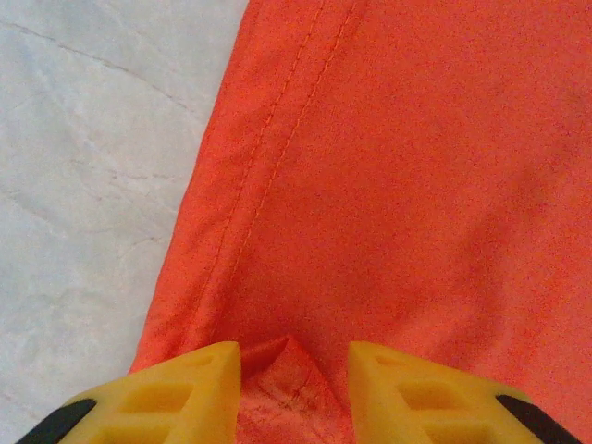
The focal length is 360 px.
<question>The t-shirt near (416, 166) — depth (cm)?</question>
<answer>That's 9.2 centimeters.</answer>
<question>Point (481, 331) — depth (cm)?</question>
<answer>That's 10.1 centimeters.</answer>
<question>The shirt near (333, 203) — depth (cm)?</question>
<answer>That's 9.8 centimeters.</answer>
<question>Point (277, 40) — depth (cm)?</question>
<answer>That's 8.8 centimeters.</answer>
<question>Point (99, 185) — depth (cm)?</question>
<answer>That's 10.8 centimeters.</answer>
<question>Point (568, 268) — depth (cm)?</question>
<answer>That's 9.3 centimeters.</answer>
